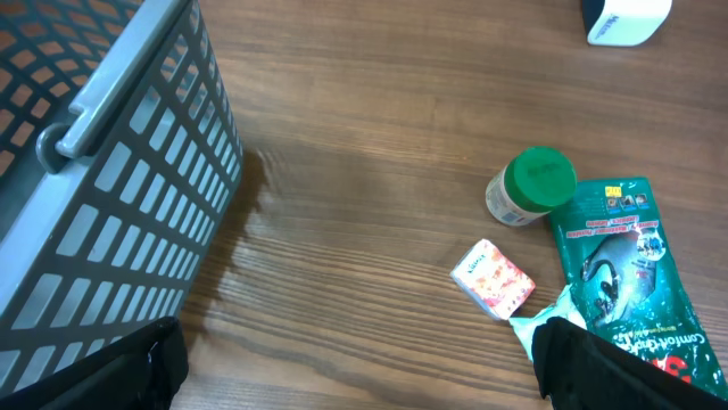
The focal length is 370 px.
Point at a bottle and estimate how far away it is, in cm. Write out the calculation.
Position in the image: (531, 187)
Edge pixels: (491, 212), (568, 160)
Size in pixels = sqrt((568 - 491)^2 + (212 - 160)^2) = 93 px
Physical size ≈ 9.8 cm
Distance from the camera = focal length * physical size / size in pixels = 370 * 9.8 / 93 = 39.0 cm
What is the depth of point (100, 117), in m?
0.150
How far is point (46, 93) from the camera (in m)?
0.415
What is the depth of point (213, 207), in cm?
36.6
